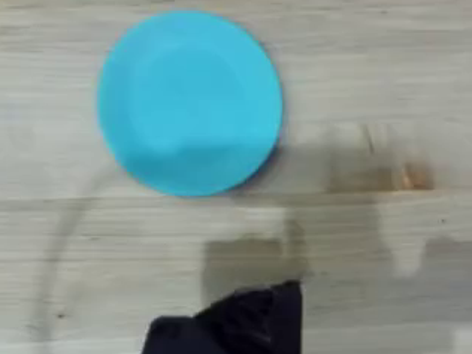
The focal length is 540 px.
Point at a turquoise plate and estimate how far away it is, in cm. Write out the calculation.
Location: (188, 103)
Opposite edges: (97, 103), (283, 103)
Size in pixels = 283 - 97 = 186 px
Real size ≈ 11.6 cm
Depth = focal length · real size / size in pixels = 540 · 11.6 / 186 = 33.7 cm
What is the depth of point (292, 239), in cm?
36.4
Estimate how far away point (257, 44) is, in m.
0.34
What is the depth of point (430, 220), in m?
0.37
